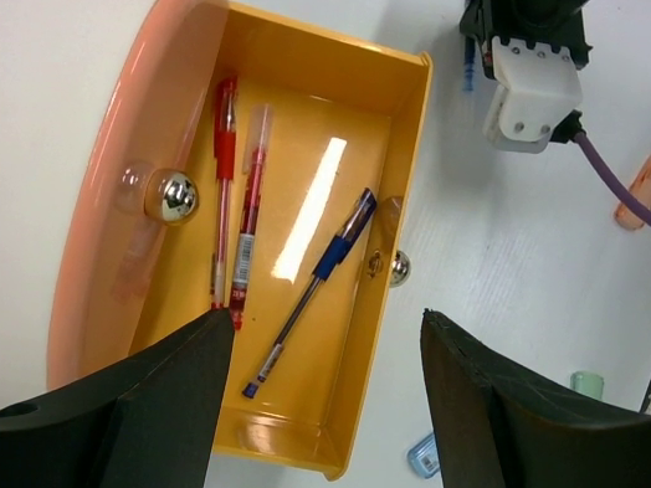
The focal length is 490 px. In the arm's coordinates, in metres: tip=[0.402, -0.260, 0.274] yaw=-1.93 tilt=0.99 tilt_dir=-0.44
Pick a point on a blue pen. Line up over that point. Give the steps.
Blue pen: pixel (352, 230)
Where the gripper would land: (303, 319)
Error right in the image ≈ 0.031 m
Error up in the image ≈ 0.055 m
Image right, in the arm's axes = (cos(yaw), sin(yaw)) = (cos(-1.93), sin(-1.93)) = (-0.352, -0.936)
Image up, in the arm's axes = (-sin(yaw), cos(yaw)) = (0.936, -0.352)
Move = error right × image right + error up × image up = 0.031 × (-0.352, -0.936) + 0.055 × (0.936, -0.352) = (0.041, -0.048) m
Goal = tip + move = (0.402, -0.260) + (0.041, -0.048) = (0.443, -0.308) m
Distance to move = √(0.041² + (-0.048)²) = 0.063 m
Already lined up (within 0.02 m)? 0.063 ≥ 0.02, so no
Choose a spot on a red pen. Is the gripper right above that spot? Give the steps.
Red pen: pixel (255, 158)
Where the gripper would land: (303, 319)
Error right in the image ≈ -0.030 m
Error up in the image ≈ 0.100 m
Image right, in the arm's axes = (cos(yaw), sin(yaw)) = (cos(-1.93), sin(-1.93)) = (-0.352, -0.936)
Image up, in the arm's axes = (-sin(yaw), cos(yaw)) = (0.936, -0.352)
Move = error right × image right + error up × image up = -0.030 × (-0.352, -0.936) + 0.100 × (0.936, -0.352) = (0.104, -0.007) m
Goal = tip + move = (0.402, -0.260) + (0.104, -0.007) = (0.506, -0.267) m
Distance to move = √(0.104² + (-0.007)²) = 0.104 m
Lined up (within 0.02 m)? 0.104 ≥ 0.02, so no
